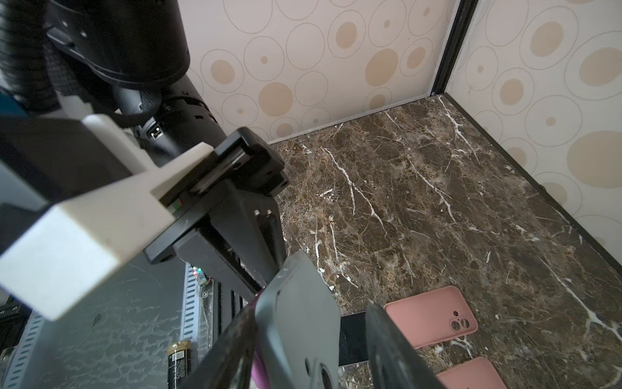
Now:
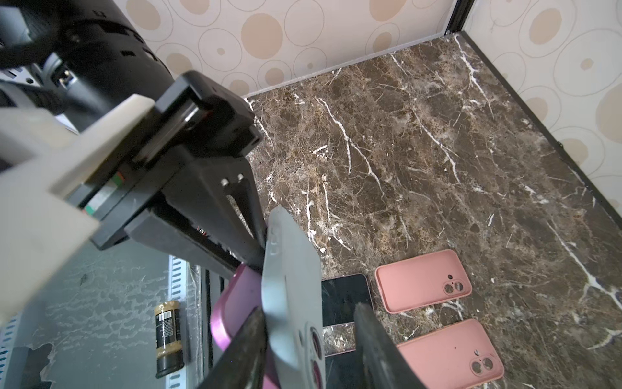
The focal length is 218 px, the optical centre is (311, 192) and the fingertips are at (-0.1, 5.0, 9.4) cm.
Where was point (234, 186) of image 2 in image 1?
[262, 220]
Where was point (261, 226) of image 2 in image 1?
[281, 254]
